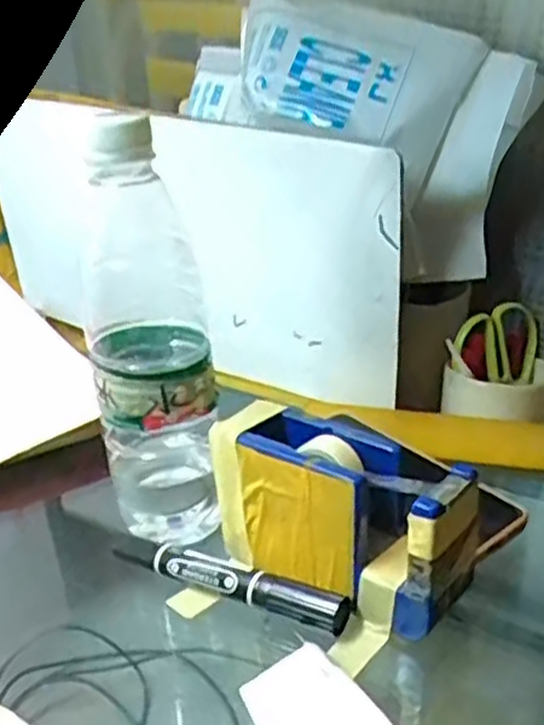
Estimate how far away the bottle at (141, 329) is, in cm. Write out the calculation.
Edges: (114, 114), (180, 544)
Real size ~ 23.2 cm
Size in pixels = sqrt((180 - 114)**2 + (544 - 114)**2) = 435 px
Focal length ~ 780 px
Depth = focal length * real size / size in pixels = 780 * 23.2 / 435 = 41.6 cm
